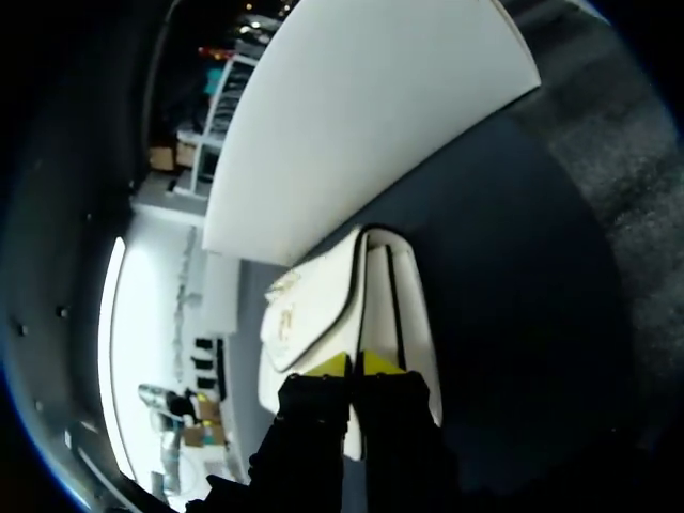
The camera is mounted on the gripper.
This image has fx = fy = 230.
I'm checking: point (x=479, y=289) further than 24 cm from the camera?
no
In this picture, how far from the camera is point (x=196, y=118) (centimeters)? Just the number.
167.9
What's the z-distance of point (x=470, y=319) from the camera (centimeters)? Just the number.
11.9
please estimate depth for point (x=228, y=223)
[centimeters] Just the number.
22.5
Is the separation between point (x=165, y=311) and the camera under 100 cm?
no
